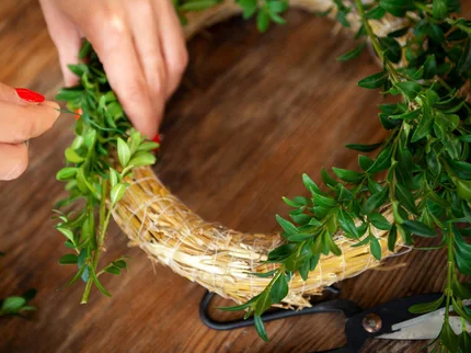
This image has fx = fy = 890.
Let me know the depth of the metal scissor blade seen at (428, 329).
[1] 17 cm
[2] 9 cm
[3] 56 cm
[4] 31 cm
[3] 56 cm

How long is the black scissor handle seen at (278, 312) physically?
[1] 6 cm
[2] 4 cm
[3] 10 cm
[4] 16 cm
[3] 10 cm

